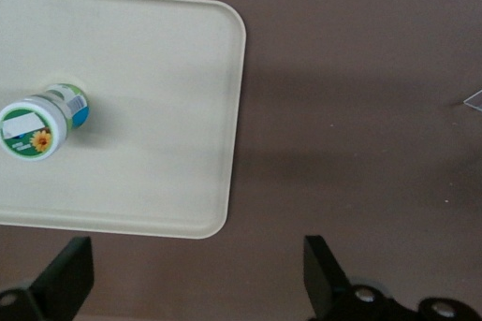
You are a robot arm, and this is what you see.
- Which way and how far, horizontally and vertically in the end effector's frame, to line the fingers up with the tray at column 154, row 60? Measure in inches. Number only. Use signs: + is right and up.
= (-2.4, 3.2)
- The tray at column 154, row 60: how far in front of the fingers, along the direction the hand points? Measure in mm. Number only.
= 228
